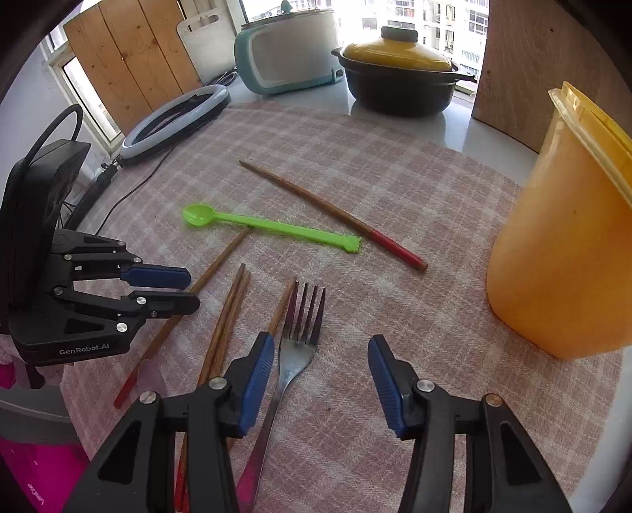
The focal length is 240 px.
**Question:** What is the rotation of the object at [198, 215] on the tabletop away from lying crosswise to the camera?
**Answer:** 21 degrees

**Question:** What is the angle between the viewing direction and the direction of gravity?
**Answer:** 31 degrees

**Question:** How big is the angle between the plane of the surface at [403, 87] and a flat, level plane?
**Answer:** 72 degrees

